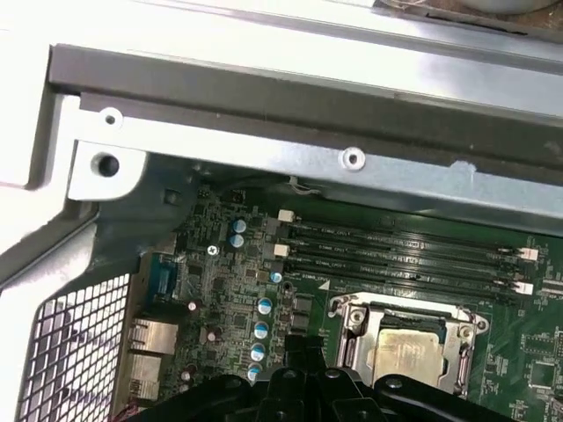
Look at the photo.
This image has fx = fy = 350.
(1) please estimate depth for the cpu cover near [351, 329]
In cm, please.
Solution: 21.6
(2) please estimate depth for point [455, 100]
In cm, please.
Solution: 24.9
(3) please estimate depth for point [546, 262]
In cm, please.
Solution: 22.3
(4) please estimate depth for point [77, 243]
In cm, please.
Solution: 8.5
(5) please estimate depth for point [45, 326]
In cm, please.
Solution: 11.5
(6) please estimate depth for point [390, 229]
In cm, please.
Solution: 21.9
